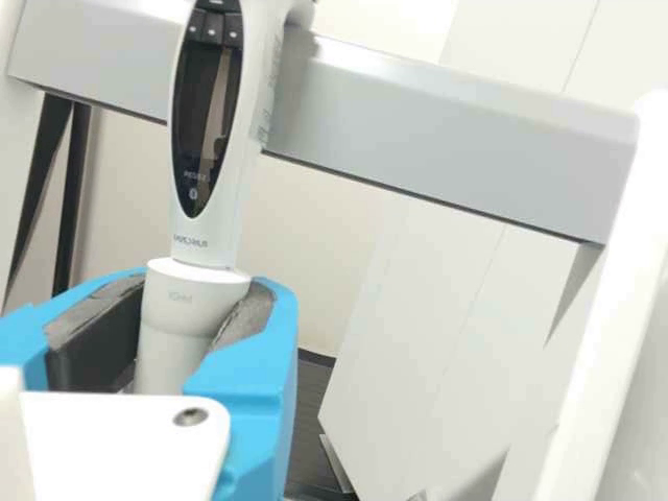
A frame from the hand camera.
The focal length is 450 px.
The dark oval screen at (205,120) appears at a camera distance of 4 inches.
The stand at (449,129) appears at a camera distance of 7 inches.
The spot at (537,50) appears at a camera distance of 12 inches.
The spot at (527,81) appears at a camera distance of 12 inches.
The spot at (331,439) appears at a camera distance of 18 inches.
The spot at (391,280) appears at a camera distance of 17 inches.
